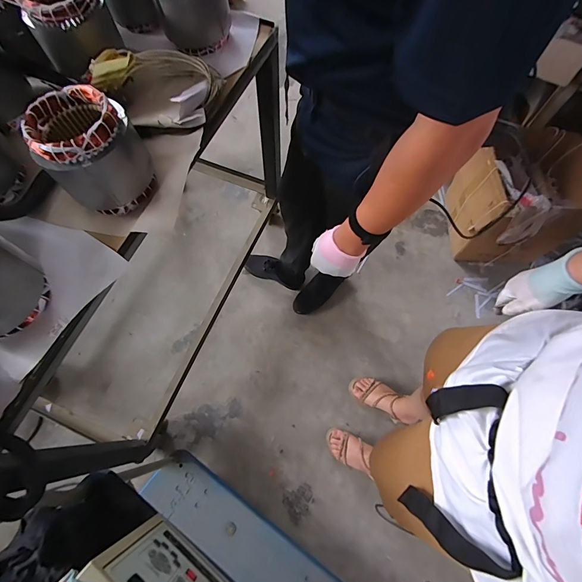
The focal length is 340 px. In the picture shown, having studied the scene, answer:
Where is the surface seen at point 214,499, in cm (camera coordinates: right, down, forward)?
(-24.1, 65.6, 107.6)

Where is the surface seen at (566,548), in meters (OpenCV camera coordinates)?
(0.158, 0.148, 0.196)

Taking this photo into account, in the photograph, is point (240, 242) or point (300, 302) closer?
point (300, 302)

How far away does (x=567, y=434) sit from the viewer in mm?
230

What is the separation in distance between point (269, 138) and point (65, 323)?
91.3 centimetres

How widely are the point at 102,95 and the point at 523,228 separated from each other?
4.376 feet

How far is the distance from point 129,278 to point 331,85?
4.179ft

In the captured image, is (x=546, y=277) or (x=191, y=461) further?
(x=191, y=461)

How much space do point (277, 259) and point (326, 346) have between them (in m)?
0.438

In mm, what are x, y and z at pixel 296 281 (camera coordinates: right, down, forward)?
(24, -41, 1429)

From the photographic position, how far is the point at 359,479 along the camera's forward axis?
4.008 ft

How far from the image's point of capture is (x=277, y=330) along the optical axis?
1.450 m

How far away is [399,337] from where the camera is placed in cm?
145.5

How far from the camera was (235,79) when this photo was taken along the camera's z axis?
785 mm

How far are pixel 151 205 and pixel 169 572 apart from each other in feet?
1.898

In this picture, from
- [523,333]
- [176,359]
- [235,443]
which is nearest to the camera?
[523,333]

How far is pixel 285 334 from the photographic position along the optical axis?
1447 millimetres

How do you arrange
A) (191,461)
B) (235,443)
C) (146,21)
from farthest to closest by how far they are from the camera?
(235,443)
(191,461)
(146,21)

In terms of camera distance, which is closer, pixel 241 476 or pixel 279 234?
pixel 241 476

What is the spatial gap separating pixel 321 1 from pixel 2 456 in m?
0.722

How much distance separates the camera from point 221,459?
1256 mm

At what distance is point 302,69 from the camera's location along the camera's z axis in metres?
0.495

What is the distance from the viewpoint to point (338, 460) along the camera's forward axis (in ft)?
4.004
